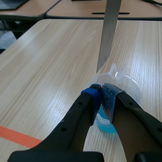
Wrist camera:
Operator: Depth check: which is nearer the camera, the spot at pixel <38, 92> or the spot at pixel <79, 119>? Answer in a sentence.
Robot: I'd say the spot at pixel <79, 119>.
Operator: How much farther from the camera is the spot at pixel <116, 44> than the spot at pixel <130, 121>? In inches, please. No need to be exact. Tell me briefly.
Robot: 14 inches.
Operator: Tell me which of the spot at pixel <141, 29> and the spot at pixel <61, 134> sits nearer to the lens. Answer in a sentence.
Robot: The spot at pixel <61, 134> is in front.
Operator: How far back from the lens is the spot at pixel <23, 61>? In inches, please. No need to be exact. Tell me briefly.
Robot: 19 inches, roughly.
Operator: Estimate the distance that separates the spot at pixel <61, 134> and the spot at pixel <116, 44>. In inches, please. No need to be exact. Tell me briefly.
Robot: Around 17 inches.
